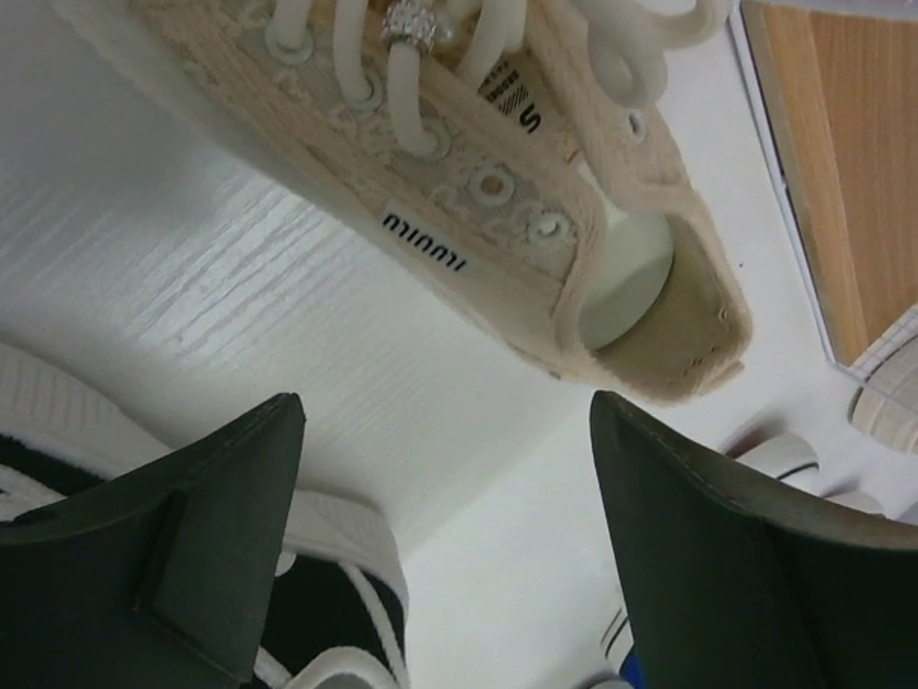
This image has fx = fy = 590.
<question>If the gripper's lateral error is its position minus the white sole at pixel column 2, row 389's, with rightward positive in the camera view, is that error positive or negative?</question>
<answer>Positive</answer>
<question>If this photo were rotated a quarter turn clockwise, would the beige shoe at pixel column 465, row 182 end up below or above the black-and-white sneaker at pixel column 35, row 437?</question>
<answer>Below</answer>
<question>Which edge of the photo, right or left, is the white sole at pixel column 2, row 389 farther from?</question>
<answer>Right</answer>
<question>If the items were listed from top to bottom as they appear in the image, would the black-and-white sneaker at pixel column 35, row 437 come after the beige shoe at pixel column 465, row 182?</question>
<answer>Yes</answer>
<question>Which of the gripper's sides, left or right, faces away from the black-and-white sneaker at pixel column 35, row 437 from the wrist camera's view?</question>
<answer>Right</answer>
